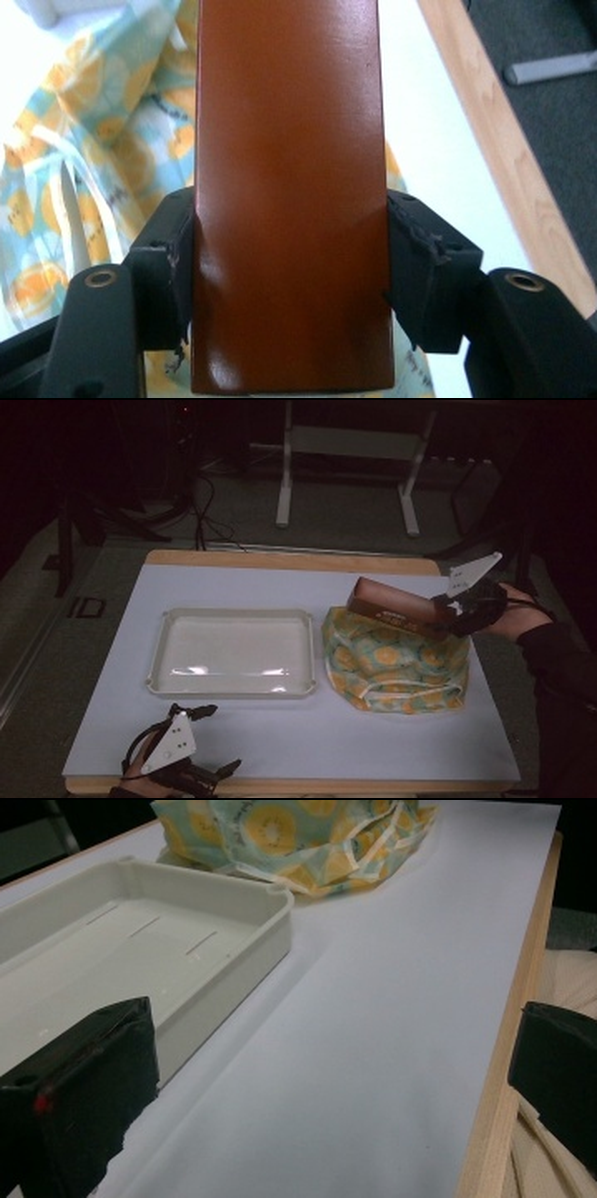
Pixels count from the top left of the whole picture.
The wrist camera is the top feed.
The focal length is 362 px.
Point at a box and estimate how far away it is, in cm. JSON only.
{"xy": [286, 207], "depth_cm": 7.8}
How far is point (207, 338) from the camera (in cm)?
7.6
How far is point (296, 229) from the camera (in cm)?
7.8
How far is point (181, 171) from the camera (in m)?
0.262
